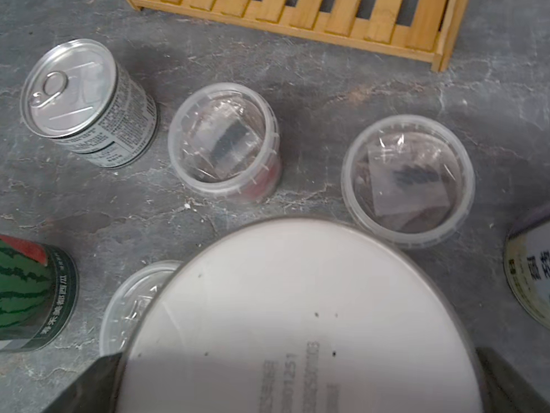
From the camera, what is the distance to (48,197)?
1.072 ft

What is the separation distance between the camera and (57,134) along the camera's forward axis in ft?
0.87

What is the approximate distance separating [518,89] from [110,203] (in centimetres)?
32.5

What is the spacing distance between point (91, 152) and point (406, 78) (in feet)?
0.81

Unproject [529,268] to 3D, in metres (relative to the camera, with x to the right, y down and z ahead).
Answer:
(0.139, 0.031, 0.200)

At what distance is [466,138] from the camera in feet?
0.85

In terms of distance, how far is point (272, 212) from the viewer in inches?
10.99

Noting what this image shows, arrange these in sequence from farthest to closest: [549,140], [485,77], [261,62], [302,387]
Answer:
[261,62]
[485,77]
[549,140]
[302,387]

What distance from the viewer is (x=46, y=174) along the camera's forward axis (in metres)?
0.33

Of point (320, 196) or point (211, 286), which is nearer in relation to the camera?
point (211, 286)

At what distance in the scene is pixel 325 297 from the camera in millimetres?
98

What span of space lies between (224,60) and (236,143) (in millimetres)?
124

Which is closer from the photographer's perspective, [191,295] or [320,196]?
[191,295]

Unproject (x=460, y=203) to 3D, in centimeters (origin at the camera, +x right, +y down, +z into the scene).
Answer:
(9.7, -0.2, 19.0)

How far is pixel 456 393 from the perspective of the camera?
0.279ft

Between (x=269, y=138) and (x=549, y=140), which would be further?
(x=549, y=140)

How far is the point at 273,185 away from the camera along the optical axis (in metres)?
0.27

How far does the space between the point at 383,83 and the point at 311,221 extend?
21.4cm

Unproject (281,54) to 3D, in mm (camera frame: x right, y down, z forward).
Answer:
(6, -123, 311)

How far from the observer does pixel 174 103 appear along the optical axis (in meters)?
0.32

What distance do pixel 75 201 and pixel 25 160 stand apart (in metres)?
0.07

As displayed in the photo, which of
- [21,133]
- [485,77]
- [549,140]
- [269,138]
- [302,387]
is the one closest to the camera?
[302,387]

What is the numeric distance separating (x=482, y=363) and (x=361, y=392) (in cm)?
2.9
